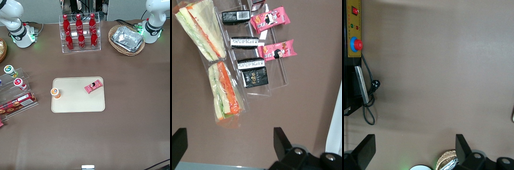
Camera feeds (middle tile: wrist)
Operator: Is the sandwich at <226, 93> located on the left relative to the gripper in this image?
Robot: yes
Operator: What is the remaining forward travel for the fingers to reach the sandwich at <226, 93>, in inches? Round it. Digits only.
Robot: 7
